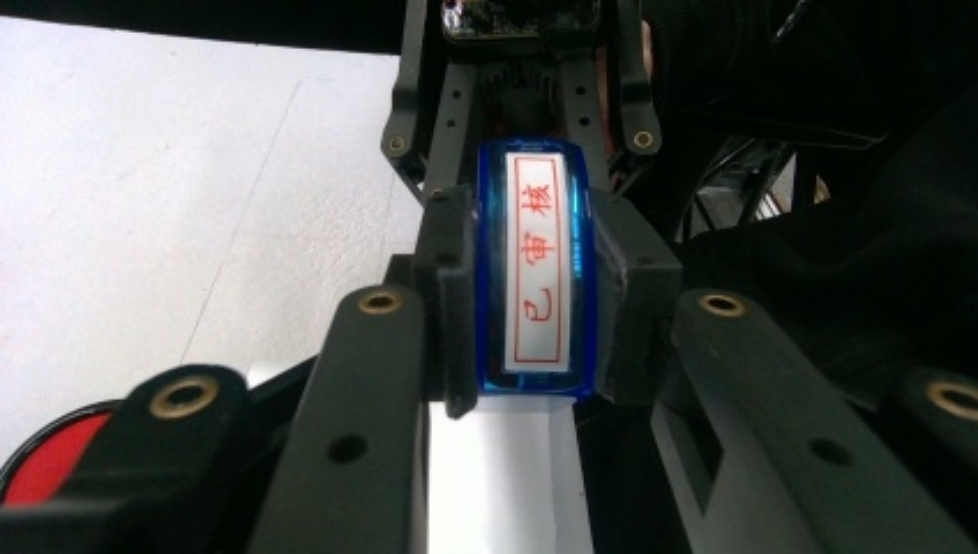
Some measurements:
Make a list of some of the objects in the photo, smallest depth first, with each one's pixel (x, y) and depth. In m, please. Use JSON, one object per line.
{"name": "red round ink pad", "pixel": [35, 472], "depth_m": 0.200}
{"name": "white paper", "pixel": [506, 476], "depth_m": 0.232}

